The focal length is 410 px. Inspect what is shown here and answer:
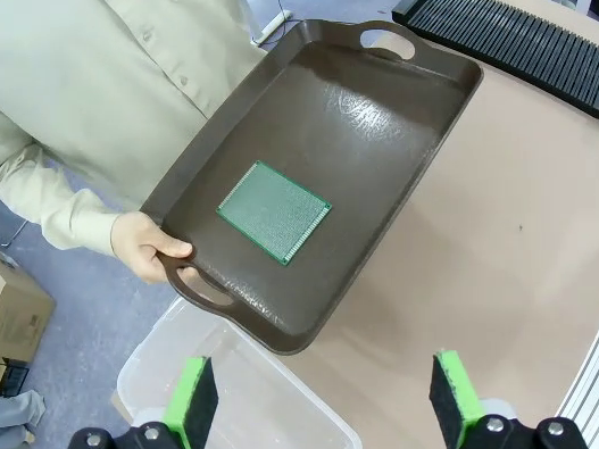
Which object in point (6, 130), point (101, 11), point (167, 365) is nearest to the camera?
point (101, 11)

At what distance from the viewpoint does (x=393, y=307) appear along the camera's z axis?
56.9 cm

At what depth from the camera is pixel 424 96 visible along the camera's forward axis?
49.0 cm

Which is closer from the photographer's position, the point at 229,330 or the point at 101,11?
the point at 101,11

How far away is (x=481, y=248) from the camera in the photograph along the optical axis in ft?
1.853

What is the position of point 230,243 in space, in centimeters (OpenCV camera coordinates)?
(-8.7, 2.4, 51.1)

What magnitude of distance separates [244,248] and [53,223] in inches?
11.23

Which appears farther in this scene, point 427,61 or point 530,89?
point 530,89

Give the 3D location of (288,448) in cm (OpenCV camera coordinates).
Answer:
(-2.0, 32.1, 53.1)

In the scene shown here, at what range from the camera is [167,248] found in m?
0.502

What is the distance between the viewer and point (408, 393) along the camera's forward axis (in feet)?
1.702

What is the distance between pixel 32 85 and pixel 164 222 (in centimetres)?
27.0

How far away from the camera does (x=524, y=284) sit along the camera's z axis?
528mm

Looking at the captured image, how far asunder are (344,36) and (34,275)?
81.35 inches

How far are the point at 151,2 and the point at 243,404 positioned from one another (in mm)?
584

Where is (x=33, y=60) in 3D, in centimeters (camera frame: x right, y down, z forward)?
(-33.6, -20.6, 41.1)

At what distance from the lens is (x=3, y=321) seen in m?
1.486

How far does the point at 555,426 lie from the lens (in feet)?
0.303

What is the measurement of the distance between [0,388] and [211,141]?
1887 mm

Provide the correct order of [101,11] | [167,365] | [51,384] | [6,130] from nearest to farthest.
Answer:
[101,11] → [6,130] → [167,365] → [51,384]

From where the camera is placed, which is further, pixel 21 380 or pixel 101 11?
pixel 21 380

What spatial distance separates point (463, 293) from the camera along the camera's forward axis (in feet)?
1.801

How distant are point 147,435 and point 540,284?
57.6 cm
